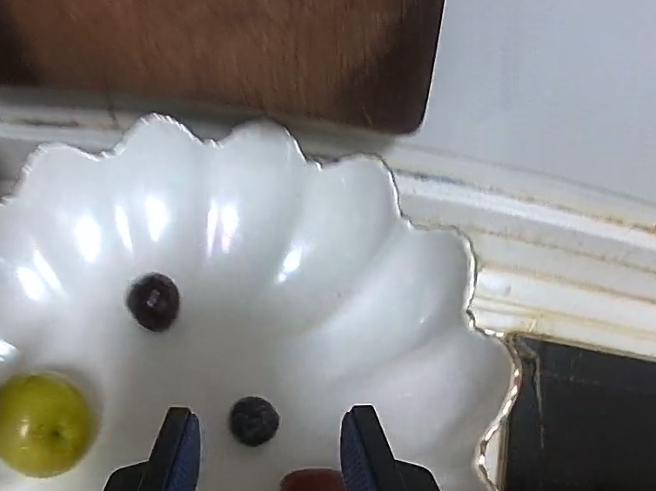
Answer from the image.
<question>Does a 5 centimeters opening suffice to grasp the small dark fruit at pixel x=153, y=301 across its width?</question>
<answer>yes</answer>
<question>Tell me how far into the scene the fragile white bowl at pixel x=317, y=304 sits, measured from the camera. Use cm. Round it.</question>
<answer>Estimated at 28 centimeters.</answer>
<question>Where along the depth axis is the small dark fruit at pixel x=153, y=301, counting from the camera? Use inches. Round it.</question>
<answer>Depth: 10 inches.</answer>
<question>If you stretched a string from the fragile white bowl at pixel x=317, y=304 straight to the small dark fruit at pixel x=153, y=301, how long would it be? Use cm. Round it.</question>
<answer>Roughly 8 centimeters in a straight line.</answer>
